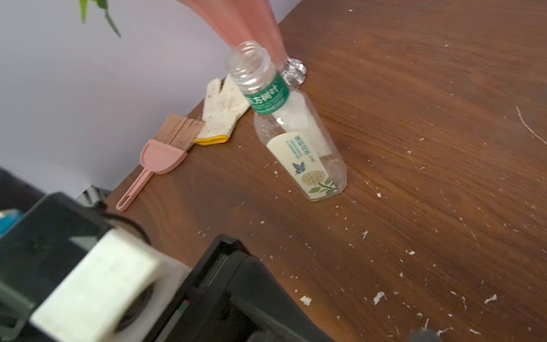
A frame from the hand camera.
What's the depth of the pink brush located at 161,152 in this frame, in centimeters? 65.5 cm
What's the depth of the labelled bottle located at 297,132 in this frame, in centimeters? 35.0 cm
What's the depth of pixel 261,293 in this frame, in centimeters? 17.8 cm
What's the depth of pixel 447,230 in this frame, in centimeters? 33.6 cm
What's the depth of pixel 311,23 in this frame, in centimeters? 68.9 cm
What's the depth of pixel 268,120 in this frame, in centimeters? 34.4 cm
